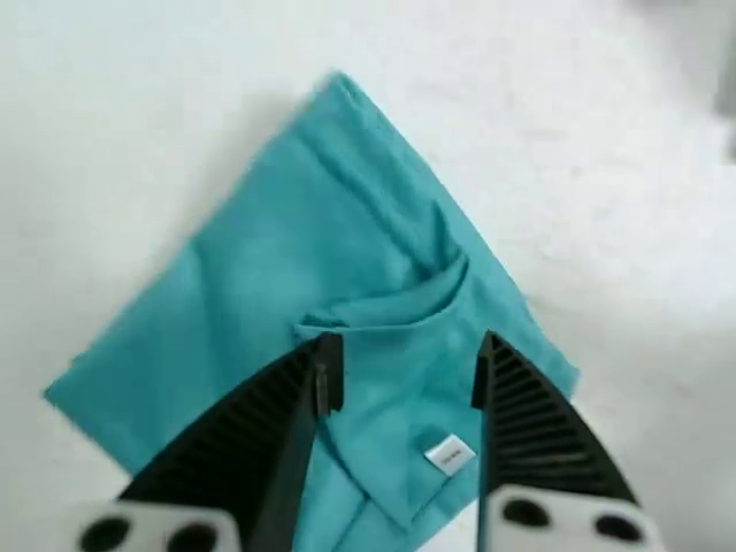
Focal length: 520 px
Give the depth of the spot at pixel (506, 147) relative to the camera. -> Approx. 7.1 inches
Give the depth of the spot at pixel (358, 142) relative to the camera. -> Approx. 7.1 inches
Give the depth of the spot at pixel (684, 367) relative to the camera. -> Approx. 7.8 inches
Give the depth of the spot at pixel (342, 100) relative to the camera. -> Approx. 7.0 inches
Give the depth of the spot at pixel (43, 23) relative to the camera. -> Approx. 6.9 inches
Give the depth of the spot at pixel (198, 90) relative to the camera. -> Approx. 7.1 inches
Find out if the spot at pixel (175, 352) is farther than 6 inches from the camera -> Yes
